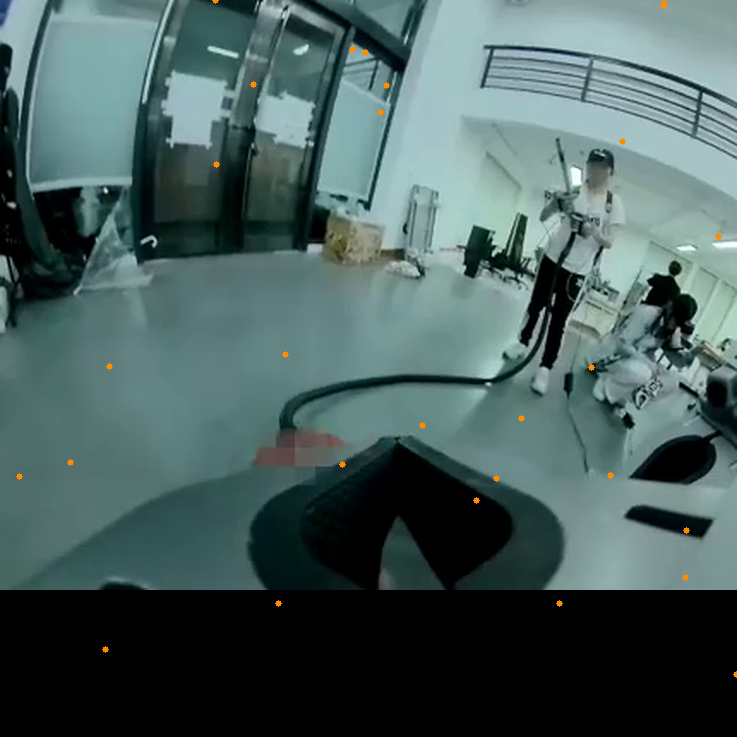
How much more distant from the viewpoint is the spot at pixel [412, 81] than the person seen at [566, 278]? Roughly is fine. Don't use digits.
five feet

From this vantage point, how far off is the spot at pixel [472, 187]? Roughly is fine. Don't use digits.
fifteen feet

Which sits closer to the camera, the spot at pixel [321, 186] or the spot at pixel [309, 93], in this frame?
the spot at pixel [309, 93]

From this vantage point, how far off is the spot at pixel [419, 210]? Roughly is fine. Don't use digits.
twelve feet

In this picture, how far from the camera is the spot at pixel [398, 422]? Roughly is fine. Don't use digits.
three feet

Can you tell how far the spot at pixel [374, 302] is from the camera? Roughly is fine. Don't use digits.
seven feet

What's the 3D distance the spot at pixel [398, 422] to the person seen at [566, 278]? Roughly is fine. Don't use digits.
four feet

